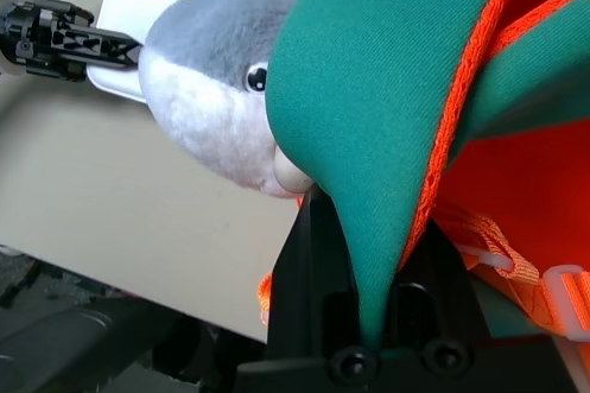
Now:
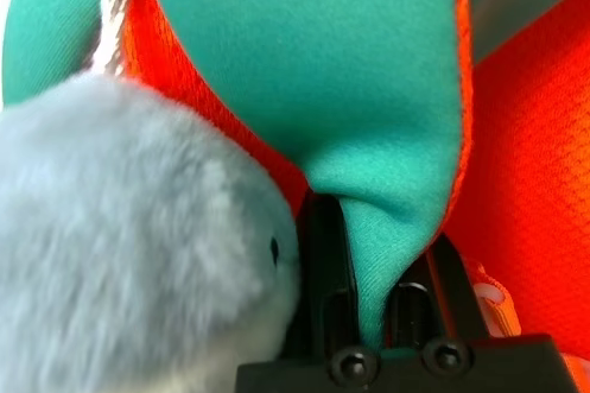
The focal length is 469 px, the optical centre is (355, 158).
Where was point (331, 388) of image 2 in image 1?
on the gripper
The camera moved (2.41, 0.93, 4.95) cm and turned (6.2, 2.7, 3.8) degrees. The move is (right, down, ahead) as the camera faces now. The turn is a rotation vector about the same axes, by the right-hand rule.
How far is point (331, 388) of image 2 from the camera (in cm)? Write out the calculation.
Match in image 1: it moves with the camera, so can't triangulate
Depth by eye ≈ 6.5 cm
